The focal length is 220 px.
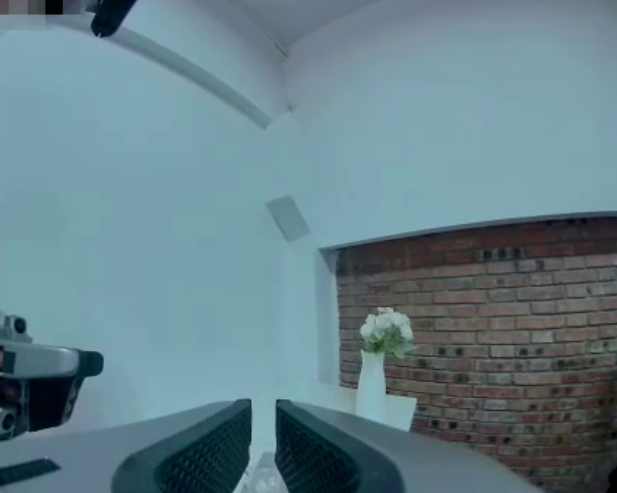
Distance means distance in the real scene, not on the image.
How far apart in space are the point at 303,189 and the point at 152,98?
756 millimetres

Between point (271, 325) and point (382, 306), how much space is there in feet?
1.789

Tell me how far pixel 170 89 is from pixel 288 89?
0.909m

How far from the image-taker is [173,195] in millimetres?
654

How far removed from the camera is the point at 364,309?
1.090m

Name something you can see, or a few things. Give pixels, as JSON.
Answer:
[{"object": "cup", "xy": [260, 484]}]

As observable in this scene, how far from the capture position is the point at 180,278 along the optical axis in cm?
62.1

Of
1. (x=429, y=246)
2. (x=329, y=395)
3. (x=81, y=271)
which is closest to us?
(x=81, y=271)

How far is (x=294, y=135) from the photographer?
115.8 centimetres

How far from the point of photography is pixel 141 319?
48.4 centimetres

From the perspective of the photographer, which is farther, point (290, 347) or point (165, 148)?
point (290, 347)

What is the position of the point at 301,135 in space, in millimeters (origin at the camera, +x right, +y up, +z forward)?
(-22, 637, 1236)

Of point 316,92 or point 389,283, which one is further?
point 316,92

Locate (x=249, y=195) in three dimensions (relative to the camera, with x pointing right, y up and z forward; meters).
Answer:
(-0.262, 0.238, 0.979)

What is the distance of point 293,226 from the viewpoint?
108.4 centimetres

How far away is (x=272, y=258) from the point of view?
104.0 cm

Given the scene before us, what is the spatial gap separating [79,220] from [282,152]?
0.914 m

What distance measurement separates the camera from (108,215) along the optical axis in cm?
46.0
